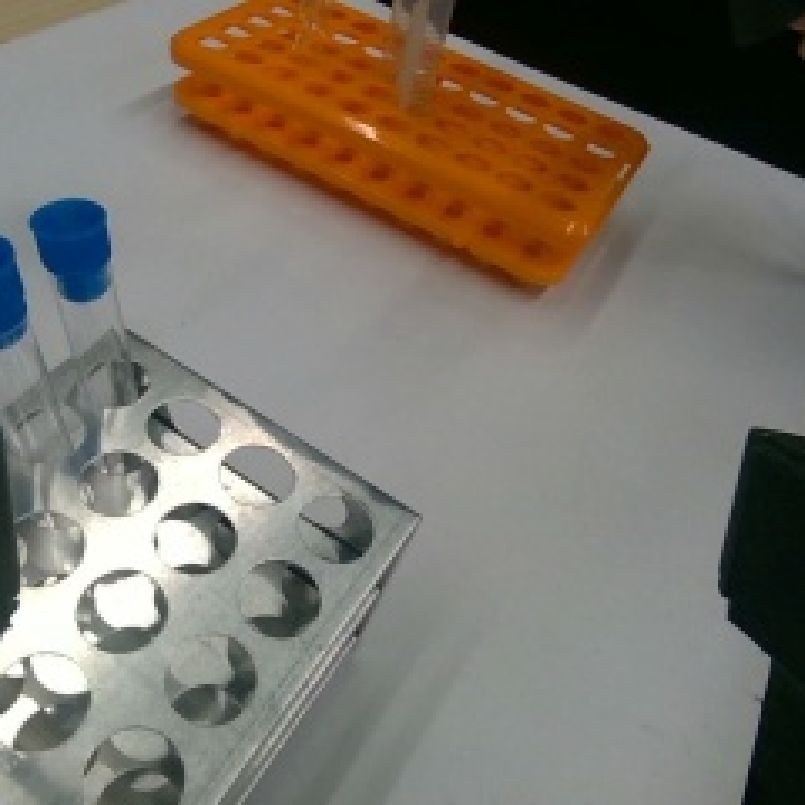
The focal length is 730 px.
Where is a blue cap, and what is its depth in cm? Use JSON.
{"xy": [68, 223], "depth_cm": 15.7}
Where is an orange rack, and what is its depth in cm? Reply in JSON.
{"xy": [501, 172], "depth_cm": 34.7}
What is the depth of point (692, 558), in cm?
27.6
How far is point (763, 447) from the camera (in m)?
0.078
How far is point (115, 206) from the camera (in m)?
0.361
